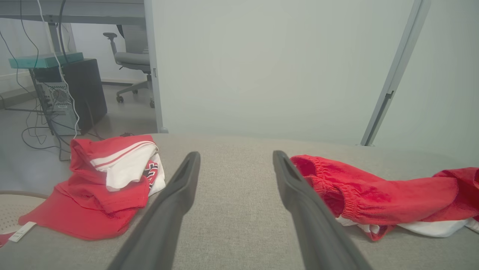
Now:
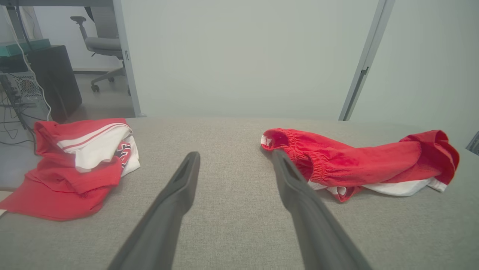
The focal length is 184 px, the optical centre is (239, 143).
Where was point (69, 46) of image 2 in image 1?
[100, 59]
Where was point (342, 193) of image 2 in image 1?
[374, 232]
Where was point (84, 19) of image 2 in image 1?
[115, 35]
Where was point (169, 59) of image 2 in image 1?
[194, 78]
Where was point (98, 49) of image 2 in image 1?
[126, 63]
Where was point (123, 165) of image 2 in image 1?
[150, 186]
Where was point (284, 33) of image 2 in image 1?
[307, 56]
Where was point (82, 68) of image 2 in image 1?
[109, 80]
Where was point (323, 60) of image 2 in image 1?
[346, 83]
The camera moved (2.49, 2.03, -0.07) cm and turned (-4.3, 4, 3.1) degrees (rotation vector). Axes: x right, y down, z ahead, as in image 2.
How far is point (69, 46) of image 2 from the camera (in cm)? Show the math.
In image 1: (100, 59)
Lens distortion: too large to triangulate
Depth by eye ≈ 241.4 cm
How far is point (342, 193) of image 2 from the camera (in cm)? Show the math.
In image 1: (374, 232)
Lens distortion: too large to triangulate
Depth by eye ≈ 27.5 cm
